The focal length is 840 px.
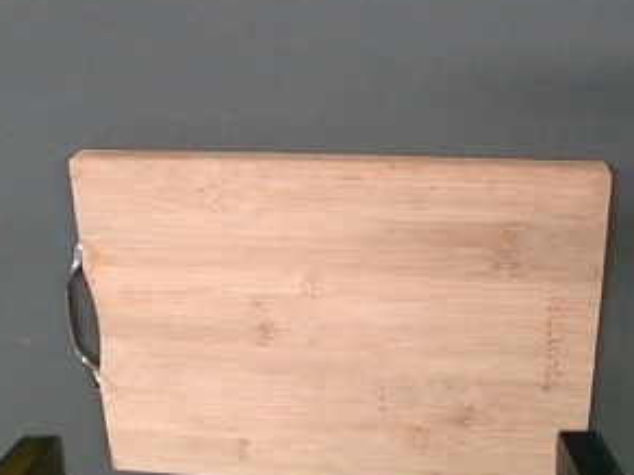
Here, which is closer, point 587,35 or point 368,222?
point 587,35

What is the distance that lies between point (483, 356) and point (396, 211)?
0.373 feet

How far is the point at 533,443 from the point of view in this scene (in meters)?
0.563

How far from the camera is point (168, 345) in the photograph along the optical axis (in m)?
0.576

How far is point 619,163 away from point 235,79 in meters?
0.235

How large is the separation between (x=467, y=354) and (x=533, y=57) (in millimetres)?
194

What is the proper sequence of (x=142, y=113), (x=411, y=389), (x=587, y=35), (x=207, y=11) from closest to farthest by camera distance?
(x=587, y=35)
(x=207, y=11)
(x=142, y=113)
(x=411, y=389)

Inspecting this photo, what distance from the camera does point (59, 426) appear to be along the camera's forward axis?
63.0cm

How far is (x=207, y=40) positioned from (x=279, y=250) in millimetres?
137

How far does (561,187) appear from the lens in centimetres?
48.8

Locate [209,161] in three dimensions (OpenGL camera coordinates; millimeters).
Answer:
(-65, 47, -518)

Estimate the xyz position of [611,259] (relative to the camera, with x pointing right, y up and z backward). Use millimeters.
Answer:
(182, -13, -513)

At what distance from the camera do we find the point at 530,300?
1.706ft

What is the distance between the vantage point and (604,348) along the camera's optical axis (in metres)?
0.538

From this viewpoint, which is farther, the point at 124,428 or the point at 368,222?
the point at 124,428

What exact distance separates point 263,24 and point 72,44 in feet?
0.392

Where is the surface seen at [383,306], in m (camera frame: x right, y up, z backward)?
(0.043, -0.043, -0.538)

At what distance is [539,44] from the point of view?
467 mm

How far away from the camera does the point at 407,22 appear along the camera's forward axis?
1.556ft

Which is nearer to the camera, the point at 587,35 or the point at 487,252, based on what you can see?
the point at 587,35

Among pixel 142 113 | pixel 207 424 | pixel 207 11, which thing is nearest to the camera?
pixel 207 11

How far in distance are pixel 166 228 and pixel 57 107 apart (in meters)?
0.101

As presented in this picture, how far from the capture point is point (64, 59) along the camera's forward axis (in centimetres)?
51.7
